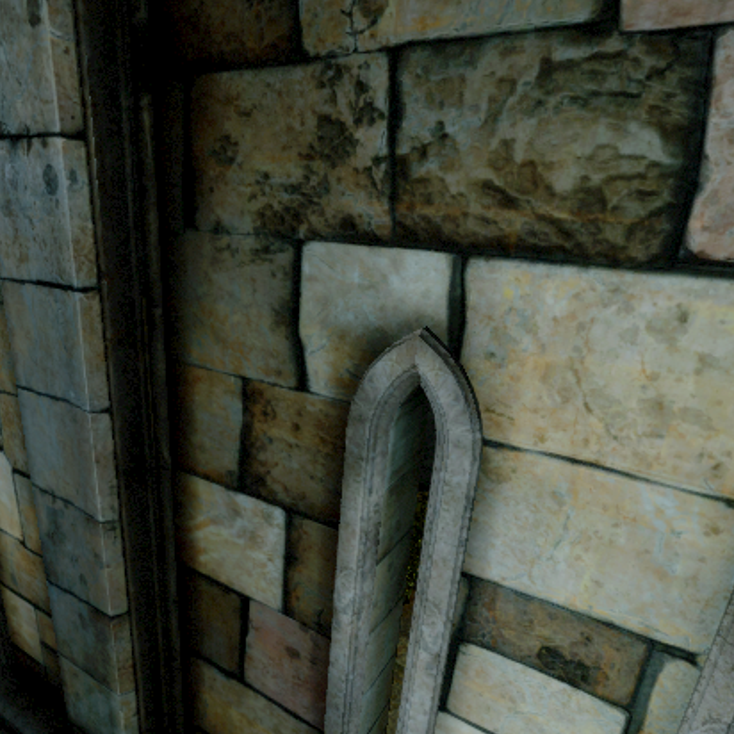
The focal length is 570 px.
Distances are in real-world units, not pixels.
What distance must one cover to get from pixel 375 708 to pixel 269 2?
2.28 meters

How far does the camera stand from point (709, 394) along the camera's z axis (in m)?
1.27

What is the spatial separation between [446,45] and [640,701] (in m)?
1.63

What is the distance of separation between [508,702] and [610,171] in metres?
1.41

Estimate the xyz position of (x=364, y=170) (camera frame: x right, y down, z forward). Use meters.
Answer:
(-0.02, -0.49, 1.51)

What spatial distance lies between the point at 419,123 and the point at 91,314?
123 centimetres

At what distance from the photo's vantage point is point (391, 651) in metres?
2.07

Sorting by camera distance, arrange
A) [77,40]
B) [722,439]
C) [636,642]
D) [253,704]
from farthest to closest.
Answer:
[253,704], [77,40], [636,642], [722,439]

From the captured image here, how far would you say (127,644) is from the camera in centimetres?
229

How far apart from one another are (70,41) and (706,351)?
6.13 feet

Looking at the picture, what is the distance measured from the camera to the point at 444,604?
63.0 inches

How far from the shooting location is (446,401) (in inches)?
58.3

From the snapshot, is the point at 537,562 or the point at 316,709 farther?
the point at 316,709

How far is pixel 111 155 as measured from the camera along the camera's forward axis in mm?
1832

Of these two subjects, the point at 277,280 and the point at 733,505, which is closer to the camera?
the point at 733,505

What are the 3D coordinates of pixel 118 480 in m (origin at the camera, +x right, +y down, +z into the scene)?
(-0.96, 0.44, 2.07)

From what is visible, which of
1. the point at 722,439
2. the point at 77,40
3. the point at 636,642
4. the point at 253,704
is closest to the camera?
the point at 722,439

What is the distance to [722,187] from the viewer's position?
1.20m

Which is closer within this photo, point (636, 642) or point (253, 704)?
point (636, 642)

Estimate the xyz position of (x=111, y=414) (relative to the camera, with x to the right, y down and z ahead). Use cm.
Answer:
(-95, 18, 200)

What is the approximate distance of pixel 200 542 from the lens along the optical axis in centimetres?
212

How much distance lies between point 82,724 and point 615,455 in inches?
111

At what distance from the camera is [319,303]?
5.42 feet
